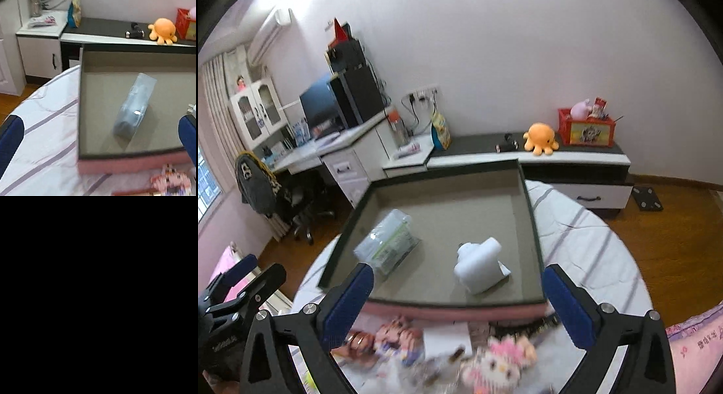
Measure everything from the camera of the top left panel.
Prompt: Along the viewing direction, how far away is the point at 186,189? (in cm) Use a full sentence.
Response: Looking through the camera, the point at 186,189 is about 20.0 centimetres away.

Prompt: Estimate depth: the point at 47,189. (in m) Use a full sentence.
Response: The point at 47,189 appears at a camera distance of 0.215 metres.

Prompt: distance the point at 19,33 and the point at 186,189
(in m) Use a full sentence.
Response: Measured point to point, the point at 19,33 and the point at 186,189 are 1.179 metres apart.

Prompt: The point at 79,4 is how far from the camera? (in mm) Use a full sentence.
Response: The point at 79,4 lies at roughly 1257 millimetres from the camera.

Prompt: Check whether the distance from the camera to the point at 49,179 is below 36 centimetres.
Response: Yes.

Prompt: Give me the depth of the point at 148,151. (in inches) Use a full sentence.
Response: Looking through the camera, the point at 148,151 is about 7.9 inches away.

